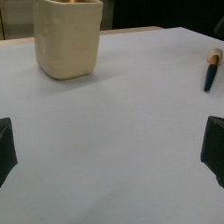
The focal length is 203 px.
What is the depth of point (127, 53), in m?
0.437
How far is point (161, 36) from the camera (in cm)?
57.8
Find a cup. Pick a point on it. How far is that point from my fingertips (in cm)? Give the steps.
Where the fingertips would meet: at (105, 125), depth ≈ 11.4 cm
Cup: at (67, 37), depth ≈ 27.0 cm
Forward = object depth − fingertip depth = 27.0 − 11.4 = 15.6 cm
Right of the fingertips ≈ -3.7 cm
Down from the fingertips ≈ -10.7 cm
Straight-line distance = √(forward² + right² + down²) = √(15.6² + (-3.7)² + (-10.7)²) = 19.3 cm
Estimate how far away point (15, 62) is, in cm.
35.3
